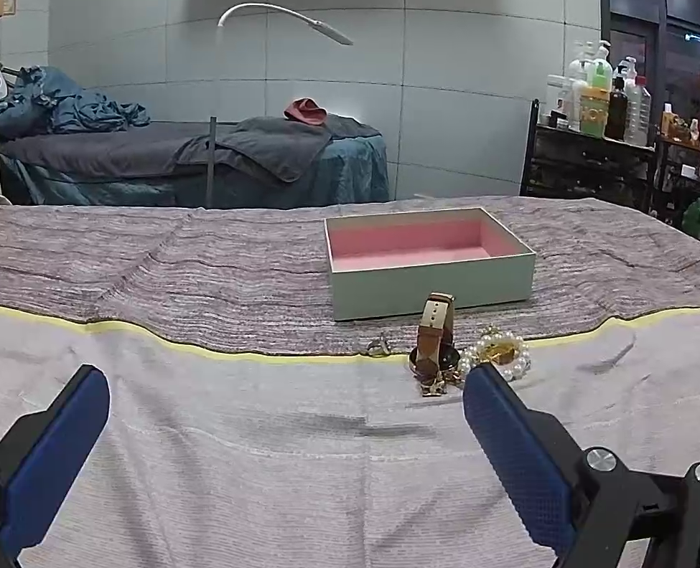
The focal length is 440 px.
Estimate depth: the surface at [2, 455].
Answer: 5.9 centimetres.
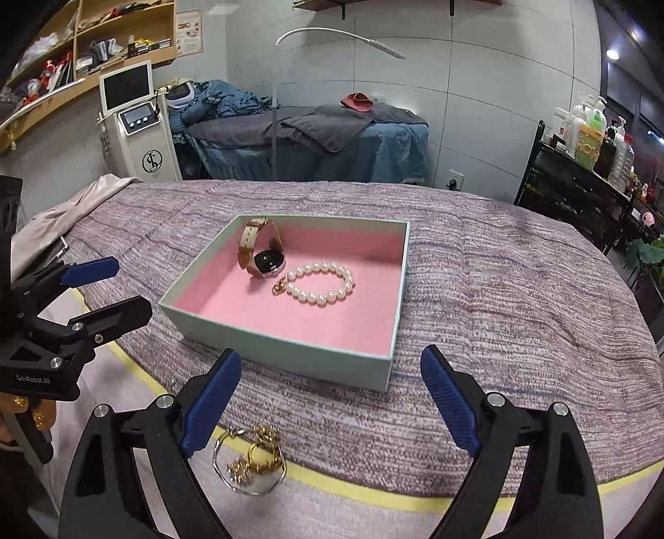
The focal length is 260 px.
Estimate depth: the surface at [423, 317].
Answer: 20.8 centimetres.
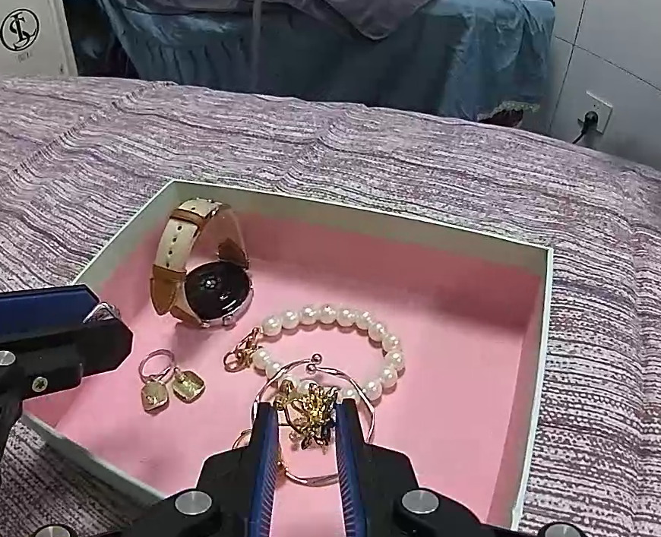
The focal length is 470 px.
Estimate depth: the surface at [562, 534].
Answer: 6.3 centimetres.
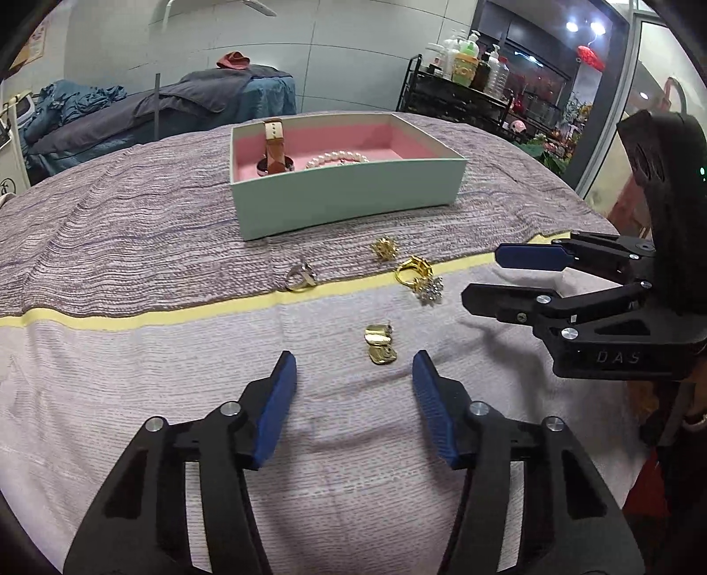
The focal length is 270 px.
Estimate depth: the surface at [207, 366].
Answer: 12.2 centimetres.
